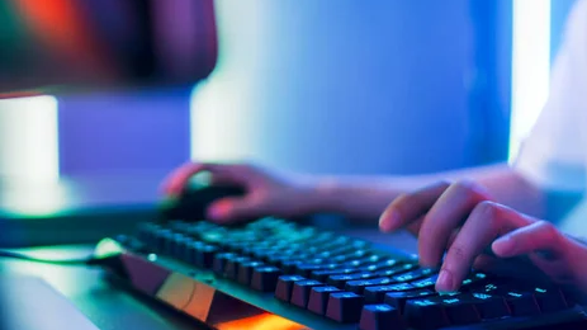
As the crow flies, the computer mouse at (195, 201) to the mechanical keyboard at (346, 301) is 539 millimeters.
